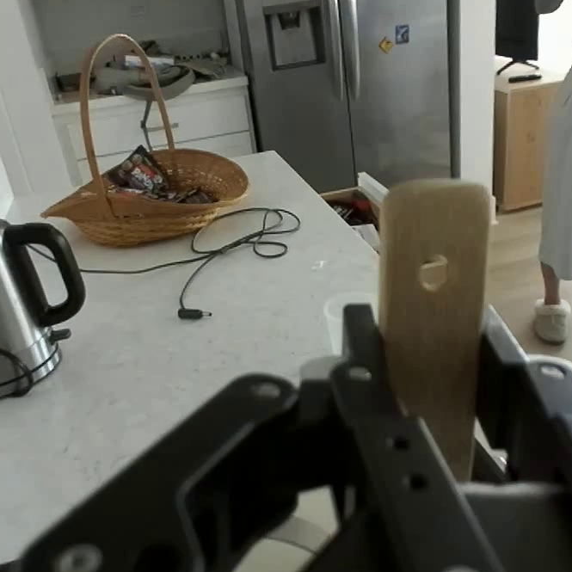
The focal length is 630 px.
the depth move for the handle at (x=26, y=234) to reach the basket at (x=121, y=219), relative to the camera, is farther
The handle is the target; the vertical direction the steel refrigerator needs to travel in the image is down.
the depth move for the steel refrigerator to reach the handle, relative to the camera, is closer
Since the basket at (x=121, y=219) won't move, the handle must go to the right in the image to meet it.
